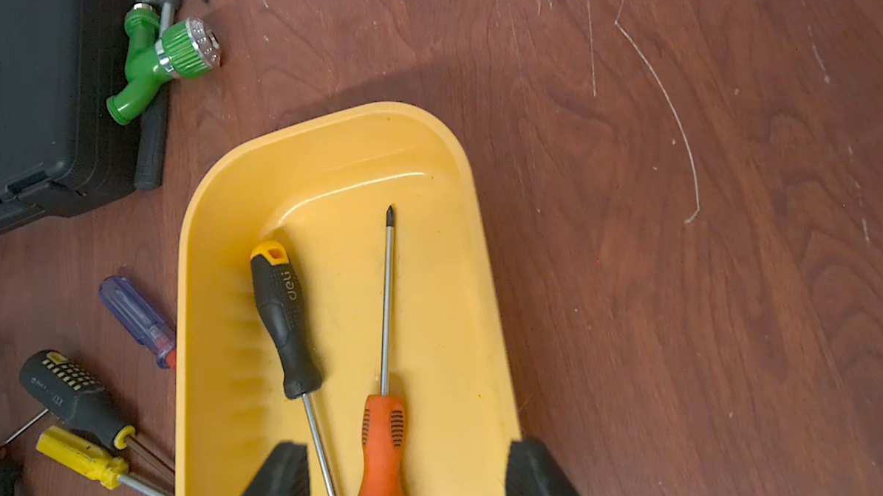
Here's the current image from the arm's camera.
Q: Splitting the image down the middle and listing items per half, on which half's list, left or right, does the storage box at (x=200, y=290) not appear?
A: right
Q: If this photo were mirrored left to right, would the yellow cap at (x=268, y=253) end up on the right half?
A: yes
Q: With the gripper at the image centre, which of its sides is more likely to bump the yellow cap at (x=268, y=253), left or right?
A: left
